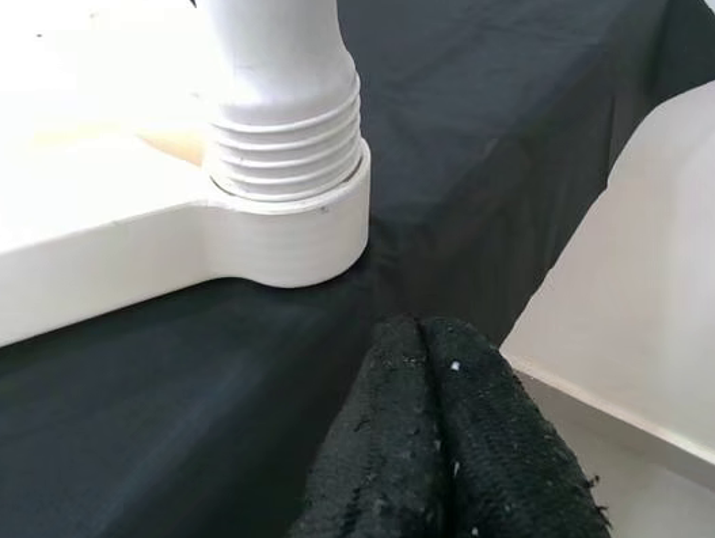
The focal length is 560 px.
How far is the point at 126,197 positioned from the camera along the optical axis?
20.4cm

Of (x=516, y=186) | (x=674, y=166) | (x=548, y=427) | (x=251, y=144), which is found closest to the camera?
(x=548, y=427)

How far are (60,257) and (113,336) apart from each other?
34 mm

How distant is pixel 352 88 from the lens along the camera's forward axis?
18.1 centimetres

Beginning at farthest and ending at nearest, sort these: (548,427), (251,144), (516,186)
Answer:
(516,186) > (251,144) > (548,427)

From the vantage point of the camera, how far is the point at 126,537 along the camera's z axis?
0.17 meters

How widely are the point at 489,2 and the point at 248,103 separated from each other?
1.114ft

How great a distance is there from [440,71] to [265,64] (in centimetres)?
21.3

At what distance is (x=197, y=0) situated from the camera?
6.34 inches

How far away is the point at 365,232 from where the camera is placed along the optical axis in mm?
224

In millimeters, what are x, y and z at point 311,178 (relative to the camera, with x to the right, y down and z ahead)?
(-15, -30, 187)

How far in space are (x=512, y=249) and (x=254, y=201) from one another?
166mm

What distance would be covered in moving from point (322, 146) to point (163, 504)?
12.4 cm

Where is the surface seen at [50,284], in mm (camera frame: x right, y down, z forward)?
(-110, 6, 203)

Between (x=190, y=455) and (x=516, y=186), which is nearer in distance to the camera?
(x=190, y=455)

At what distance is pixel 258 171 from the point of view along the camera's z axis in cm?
18.4

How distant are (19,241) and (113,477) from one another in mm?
86

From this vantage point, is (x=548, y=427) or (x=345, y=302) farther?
(x=345, y=302)

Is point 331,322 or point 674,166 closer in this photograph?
point 331,322

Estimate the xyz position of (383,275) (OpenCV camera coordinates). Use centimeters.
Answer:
(1.1, 0.3, 22.8)

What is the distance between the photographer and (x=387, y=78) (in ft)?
1.14

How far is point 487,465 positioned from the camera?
0.198ft

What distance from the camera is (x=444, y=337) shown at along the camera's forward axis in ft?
0.27
